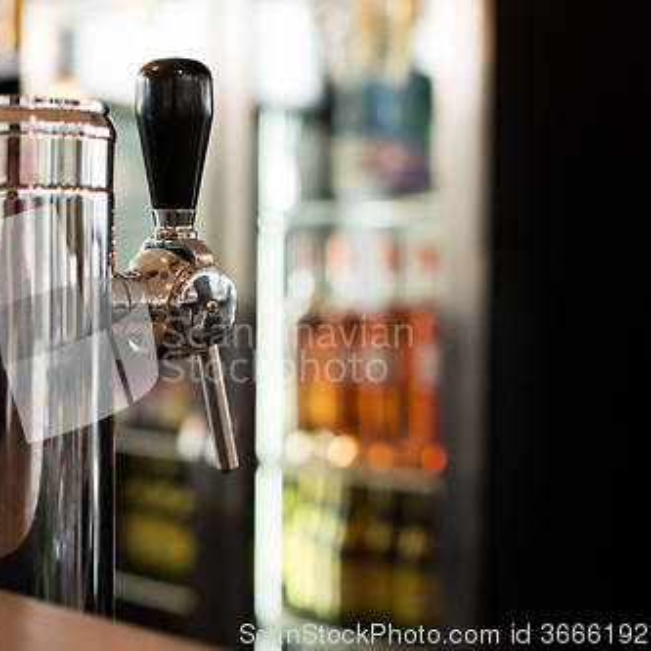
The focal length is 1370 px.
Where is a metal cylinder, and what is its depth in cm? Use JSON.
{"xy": [22, 354], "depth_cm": 72.2}
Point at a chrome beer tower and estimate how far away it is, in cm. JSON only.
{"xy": [12, 309], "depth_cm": 71.7}
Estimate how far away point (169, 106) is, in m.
0.859
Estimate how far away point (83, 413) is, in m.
0.743
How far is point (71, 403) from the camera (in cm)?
73.7
